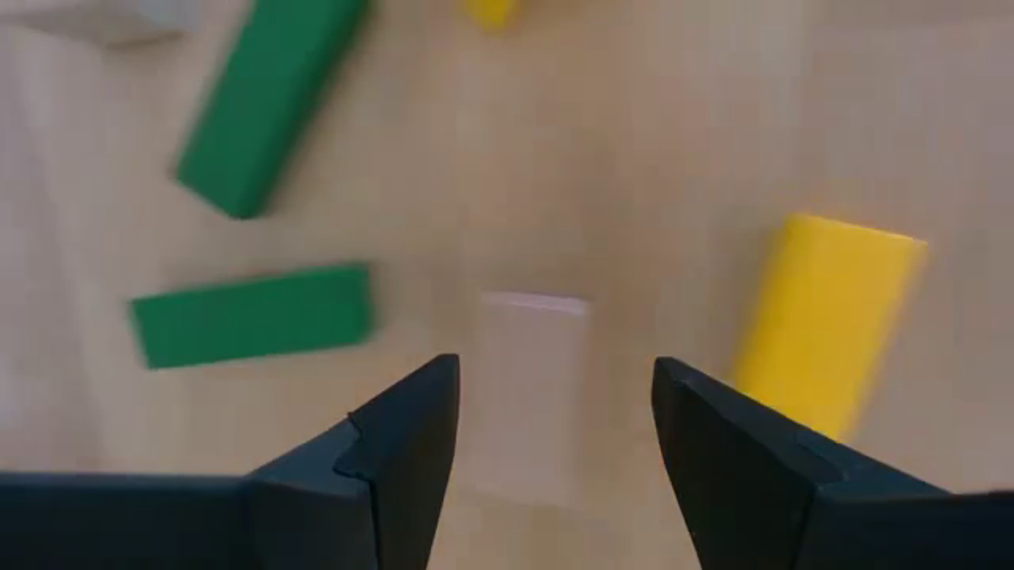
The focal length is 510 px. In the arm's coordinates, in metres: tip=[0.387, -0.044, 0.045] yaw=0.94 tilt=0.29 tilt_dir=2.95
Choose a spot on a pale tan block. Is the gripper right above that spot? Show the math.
Pale tan block: pixel (526, 372)
Going straight down, the gripper lands at: (567, 326)
Offset right in the image ≈ -0.014 m
Offset up in the image ≈ -0.018 m
Image right, in the arm's axes = (cos(yaw), sin(yaw)) = (cos(0.94), sin(0.94)) = (0.590, 0.808)
Image up, in the arm's axes = (-sin(yaw), cos(yaw)) = (-0.808, 0.590)
Move = offset right × image right + offset up × image up = -0.014 × (0.590, 0.808) + (-0.018) × (-0.808, 0.590) = (0.006, -0.022) m
Target = tip + move = (0.387, -0.044) + (0.006, -0.022) = (0.393, -0.066) m
Distance to move = √(0.006² + (-0.022)²) = 0.023 m
Lined up (within 0.02 m)? 0.023 ≥ 0.02, so no
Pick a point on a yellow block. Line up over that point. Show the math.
Yellow block: pixel (824, 323)
Going straight down, the gripper lands at: (567, 326)
Offset right in the image ≈ 0.075 m
Offset up in the image ≈ 0.005 m
Image right, in the arm's axes = (cos(yaw), sin(yaw)) = (cos(0.94), sin(0.94)) = (0.590, 0.808)
Image up, in the arm's axes = (-sin(yaw), cos(yaw)) = (-0.808, 0.590)
Move = offset right × image right + offset up × image up = 0.075 × (0.590, 0.808) + 0.005 × (-0.808, 0.590) = (0.040, 0.064) m
Target = tip + move = (0.387, -0.044) + (0.040, 0.064) = (0.427, 0.020) m
Distance to move = √(0.040² + 0.064²) = 0.075 m
Lined up to begin with (within 0.02 m)? 0.075 ≥ 0.02, so no
